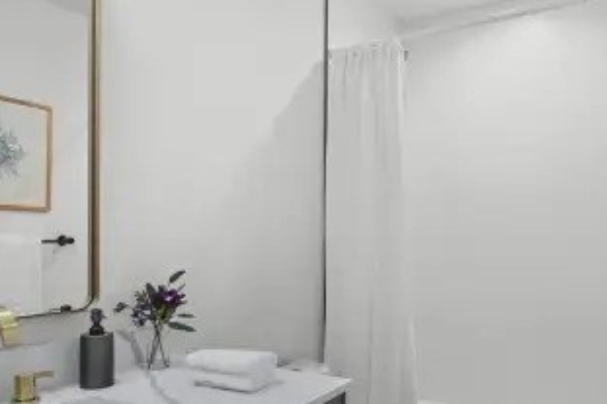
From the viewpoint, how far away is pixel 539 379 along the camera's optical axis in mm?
2671

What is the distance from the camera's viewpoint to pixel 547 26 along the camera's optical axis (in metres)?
2.79

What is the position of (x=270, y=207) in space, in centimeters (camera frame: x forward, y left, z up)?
(210, 12, -3)

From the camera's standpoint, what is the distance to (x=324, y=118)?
2416mm

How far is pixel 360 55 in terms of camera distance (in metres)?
2.26

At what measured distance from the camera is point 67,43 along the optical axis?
4.60 feet

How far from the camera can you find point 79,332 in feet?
4.55

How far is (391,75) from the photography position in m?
2.15

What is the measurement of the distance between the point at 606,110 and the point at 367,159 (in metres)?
1.29

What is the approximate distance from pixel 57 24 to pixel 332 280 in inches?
52.1

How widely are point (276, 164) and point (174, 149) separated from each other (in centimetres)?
53

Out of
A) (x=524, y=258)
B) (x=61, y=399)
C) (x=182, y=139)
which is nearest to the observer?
(x=61, y=399)

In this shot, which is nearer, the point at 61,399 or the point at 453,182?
the point at 61,399

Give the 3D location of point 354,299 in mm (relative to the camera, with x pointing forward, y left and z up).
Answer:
(2149, -202, -388)

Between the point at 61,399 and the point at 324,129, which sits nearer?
the point at 61,399

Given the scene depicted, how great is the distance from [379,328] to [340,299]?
0.20m

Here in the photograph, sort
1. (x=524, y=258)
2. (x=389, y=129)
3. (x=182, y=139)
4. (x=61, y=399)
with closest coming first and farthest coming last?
1. (x=61, y=399)
2. (x=182, y=139)
3. (x=389, y=129)
4. (x=524, y=258)

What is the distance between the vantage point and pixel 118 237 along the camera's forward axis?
1.50 meters

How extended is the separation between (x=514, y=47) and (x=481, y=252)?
3.49ft

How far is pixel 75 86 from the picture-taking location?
1415 millimetres

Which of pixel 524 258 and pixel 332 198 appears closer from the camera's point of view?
pixel 332 198

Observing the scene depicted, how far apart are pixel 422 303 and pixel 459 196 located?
0.63 m

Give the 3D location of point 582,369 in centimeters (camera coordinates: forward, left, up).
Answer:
(258, -135, -81)
